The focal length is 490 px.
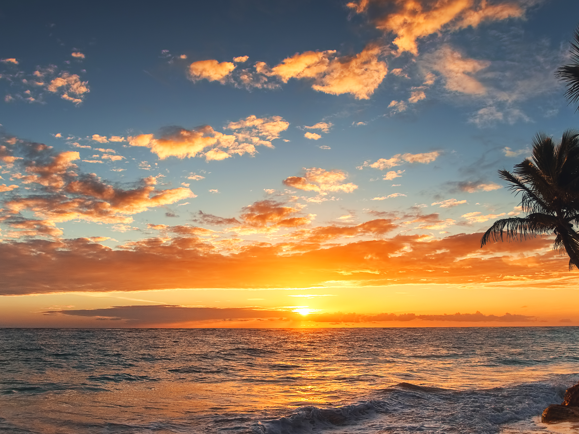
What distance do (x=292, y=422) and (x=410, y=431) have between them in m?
2.80

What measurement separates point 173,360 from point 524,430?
79.1 ft

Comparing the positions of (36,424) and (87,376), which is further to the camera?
(87,376)

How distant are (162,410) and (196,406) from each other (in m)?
1.09

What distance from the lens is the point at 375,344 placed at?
57.5 metres

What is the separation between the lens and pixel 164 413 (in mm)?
12647

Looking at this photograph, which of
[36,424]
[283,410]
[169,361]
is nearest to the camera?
[36,424]

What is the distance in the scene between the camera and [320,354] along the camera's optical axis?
128ft

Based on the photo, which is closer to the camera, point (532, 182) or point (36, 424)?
point (36, 424)

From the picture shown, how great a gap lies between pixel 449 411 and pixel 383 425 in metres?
3.13

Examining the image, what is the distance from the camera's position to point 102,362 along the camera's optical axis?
2868 cm

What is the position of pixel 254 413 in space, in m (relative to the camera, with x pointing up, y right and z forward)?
(-5.33, -0.96, 12.60)

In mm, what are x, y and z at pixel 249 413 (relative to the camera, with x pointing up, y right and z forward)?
(-5339, -1093, 12615)

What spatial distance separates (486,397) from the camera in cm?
1696

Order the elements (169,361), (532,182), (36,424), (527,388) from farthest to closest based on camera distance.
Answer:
1. (169,361)
2. (532,182)
3. (527,388)
4. (36,424)

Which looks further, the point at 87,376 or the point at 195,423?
the point at 87,376

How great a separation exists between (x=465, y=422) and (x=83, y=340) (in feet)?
190

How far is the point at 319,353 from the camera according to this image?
41.5 meters

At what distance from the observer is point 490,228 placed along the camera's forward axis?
79.9 ft

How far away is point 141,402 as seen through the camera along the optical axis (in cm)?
1437

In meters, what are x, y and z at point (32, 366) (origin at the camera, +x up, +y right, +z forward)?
(-8.23, -14.12, 25.20)

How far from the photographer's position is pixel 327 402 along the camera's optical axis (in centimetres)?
1462

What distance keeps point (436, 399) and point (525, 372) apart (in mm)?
12595
